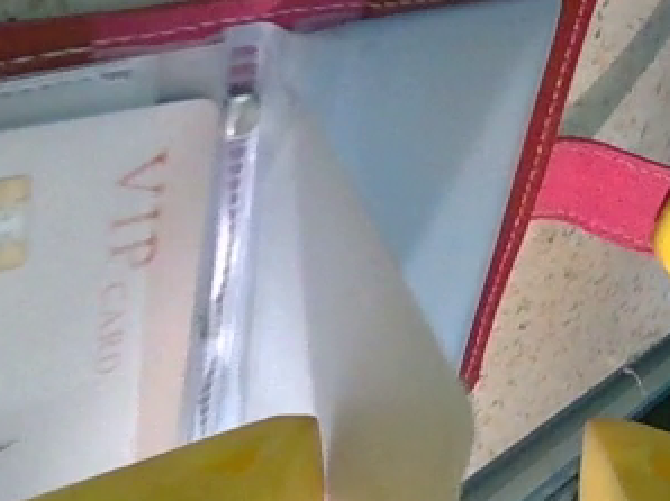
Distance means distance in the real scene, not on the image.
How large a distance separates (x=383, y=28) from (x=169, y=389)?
0.06m

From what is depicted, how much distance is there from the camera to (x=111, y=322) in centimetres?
11.3

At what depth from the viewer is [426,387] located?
0.260 feet

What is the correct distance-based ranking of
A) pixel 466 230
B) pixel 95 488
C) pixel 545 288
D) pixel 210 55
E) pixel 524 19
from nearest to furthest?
pixel 95 488 → pixel 210 55 → pixel 524 19 → pixel 466 230 → pixel 545 288

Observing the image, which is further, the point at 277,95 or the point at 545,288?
the point at 545,288

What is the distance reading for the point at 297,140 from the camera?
0.11 meters

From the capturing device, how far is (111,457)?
127mm

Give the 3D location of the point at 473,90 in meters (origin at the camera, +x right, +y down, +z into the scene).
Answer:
(0.025, -0.028, 0.153)

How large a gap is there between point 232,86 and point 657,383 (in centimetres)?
30.2

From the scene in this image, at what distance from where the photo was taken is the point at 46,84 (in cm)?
9.6

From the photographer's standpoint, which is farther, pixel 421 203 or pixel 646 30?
pixel 646 30

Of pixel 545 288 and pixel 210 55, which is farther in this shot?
pixel 545 288

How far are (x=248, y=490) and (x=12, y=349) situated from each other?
0.136 feet

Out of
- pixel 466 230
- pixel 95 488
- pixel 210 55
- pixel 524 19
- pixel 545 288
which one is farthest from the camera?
pixel 545 288

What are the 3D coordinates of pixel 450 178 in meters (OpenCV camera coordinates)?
(0.022, -0.013, 0.162)

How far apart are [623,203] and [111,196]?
0.12 metres

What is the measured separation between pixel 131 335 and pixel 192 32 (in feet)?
0.13

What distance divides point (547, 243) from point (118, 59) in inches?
5.52

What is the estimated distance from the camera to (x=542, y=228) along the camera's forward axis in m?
0.21

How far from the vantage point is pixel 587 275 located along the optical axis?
9.77 inches

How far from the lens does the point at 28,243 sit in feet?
0.33

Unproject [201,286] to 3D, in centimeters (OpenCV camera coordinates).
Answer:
(-1.7, 0.4, 12.0)

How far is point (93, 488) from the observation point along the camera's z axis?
78 mm
